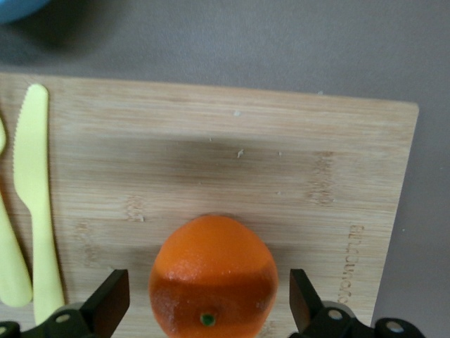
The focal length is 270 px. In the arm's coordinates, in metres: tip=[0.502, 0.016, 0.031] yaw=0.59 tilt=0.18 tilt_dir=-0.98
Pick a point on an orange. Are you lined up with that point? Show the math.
Orange: at (213, 276)
Going straight down, the gripper lands at: (210, 275)
Error right in the picture ≈ 0.004 m
Error up in the picture ≈ 0.017 m
Picture right, in the arm's axes = (cos(yaw), sin(yaw)) = (cos(0.59), sin(0.59)) = (0.831, 0.556)
Picture up, in the arm's axes = (-sin(yaw), cos(yaw)) = (-0.556, 0.831)
Move = error right × picture right + error up × picture up = 0.004 × (0.831, 0.556) + 0.017 × (-0.556, 0.831) = (-0.006, 0.016) m
Target = tip + move = (0.502, 0.016) + (-0.006, 0.016) = (0.496, 0.032) m
Distance to move = √((-0.006)² + 0.016²) = 0.017 m
Lined up (within 0.02 m)? 0.017 < 0.02, so yes
